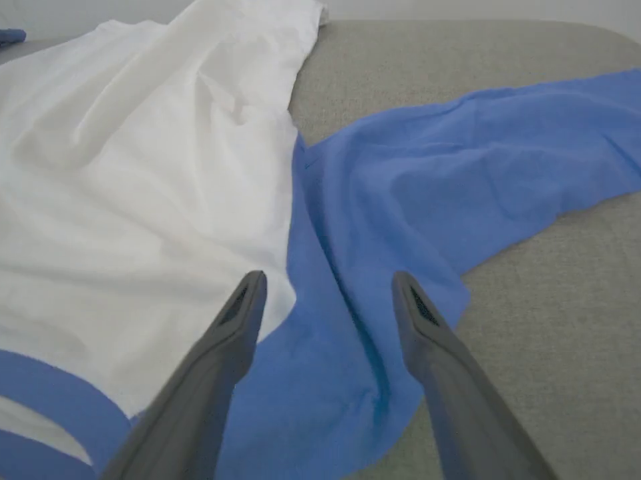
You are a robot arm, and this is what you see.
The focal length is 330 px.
> What's the camera's distance to the spot at pixel <244, 39> (centimetres)? Reply in plain English.
Measured from the camera, the spot at pixel <244, 39> is 28.1 centimetres away.
> Where along the depth axis is the spot at pixel <414, 291>, counting from the camera (centimetres)? Reply in plain English.
The estimated depth of the spot at pixel <414, 291> from the camera is 9.5 centimetres.
> The spot at pixel <49, 24> closer than 37 centimetres to the lens? Reply YES or NO.
NO
> camera-to-spot at pixel <227, 30> minus camera-to-spot at pixel <60, 380> (centimetres)? Reply in plain English.
Along the depth axis, the spot at pixel <227, 30> lies beyond the spot at pixel <60, 380> by 14.3 centimetres.
